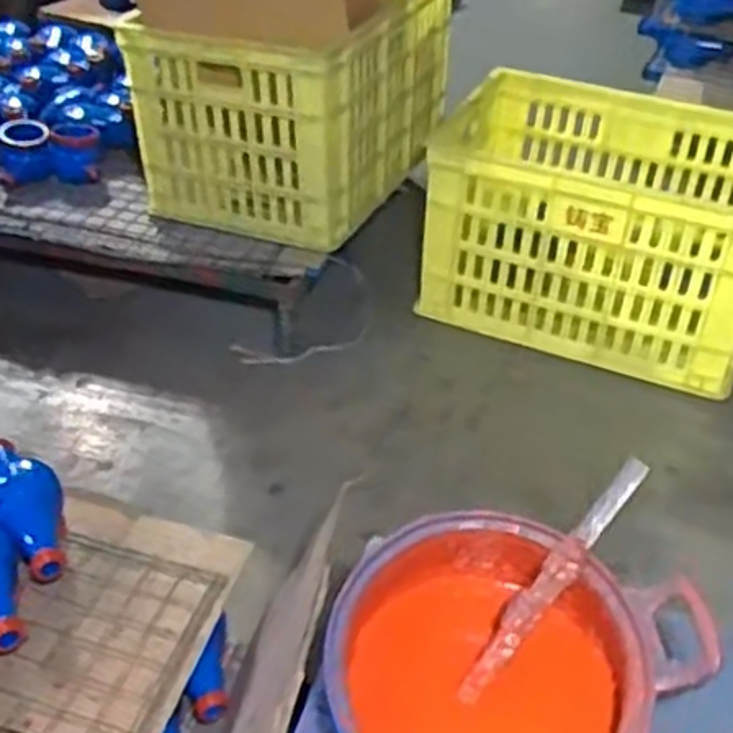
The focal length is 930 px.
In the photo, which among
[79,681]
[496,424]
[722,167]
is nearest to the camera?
[79,681]

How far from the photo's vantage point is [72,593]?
952mm

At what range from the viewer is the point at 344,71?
129.4 centimetres

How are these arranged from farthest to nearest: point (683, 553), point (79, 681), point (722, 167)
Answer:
point (722, 167), point (683, 553), point (79, 681)

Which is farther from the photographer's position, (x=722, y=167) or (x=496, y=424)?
(x=722, y=167)

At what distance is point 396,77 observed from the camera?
4.933ft

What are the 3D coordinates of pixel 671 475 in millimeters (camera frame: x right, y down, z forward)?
(423, 150, 1304)

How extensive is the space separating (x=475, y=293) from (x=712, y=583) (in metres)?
0.569

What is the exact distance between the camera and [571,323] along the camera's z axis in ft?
4.781

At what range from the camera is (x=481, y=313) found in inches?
59.04

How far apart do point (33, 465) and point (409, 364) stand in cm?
65.4

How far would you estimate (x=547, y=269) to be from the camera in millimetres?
1427

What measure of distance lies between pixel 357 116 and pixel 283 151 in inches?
5.01

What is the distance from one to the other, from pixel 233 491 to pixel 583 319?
613 millimetres

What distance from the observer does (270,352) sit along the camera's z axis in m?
1.479

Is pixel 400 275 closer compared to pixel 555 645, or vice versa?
pixel 555 645

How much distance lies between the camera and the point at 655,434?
136.7 cm

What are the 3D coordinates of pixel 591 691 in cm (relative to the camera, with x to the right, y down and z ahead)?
(15.2, 21.9, 63.7)

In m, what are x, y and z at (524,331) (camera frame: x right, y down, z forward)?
(0.253, -0.057, 1.493)

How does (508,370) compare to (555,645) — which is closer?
(555,645)

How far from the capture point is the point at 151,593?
0.960 m

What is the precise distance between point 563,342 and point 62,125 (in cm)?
97.3

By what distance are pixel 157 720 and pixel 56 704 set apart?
0.098 m
